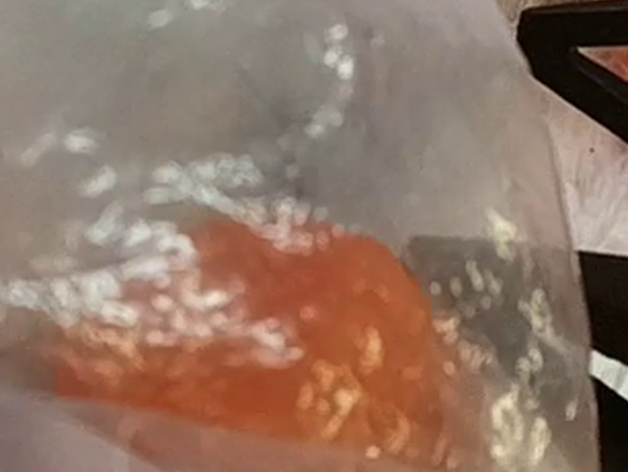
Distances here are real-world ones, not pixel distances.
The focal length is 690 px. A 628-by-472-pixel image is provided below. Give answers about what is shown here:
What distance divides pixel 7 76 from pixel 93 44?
0.017 metres

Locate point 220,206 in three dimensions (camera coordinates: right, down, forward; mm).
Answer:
(-17, -5, 128)

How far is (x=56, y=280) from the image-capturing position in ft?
0.355

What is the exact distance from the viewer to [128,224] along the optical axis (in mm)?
115

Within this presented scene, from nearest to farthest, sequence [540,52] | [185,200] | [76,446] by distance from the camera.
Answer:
[76,446] < [185,200] < [540,52]

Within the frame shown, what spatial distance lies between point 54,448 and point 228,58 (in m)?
0.079

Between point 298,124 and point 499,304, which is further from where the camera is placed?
point 298,124

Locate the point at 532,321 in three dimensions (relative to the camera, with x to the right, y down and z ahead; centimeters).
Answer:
(3.3, 1.3, 10.2)

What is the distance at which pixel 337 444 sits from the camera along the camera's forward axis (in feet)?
0.340

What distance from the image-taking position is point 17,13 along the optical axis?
0.341 feet

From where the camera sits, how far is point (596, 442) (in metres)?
0.107

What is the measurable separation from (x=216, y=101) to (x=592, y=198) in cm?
16.9

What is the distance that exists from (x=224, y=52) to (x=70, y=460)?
8.1 centimetres

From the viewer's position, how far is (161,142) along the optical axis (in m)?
0.122

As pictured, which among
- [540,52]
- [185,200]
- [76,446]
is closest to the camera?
[76,446]

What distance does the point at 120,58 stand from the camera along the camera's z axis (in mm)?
118

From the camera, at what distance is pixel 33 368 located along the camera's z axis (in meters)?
0.104

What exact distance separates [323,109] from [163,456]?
3.08 inches

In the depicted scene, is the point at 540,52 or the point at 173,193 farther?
the point at 540,52

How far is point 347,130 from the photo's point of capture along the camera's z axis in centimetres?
14.8

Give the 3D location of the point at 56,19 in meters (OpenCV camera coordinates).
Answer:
(-0.044, -0.037, 0.109)

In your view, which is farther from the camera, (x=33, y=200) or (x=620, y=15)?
(x=620, y=15)
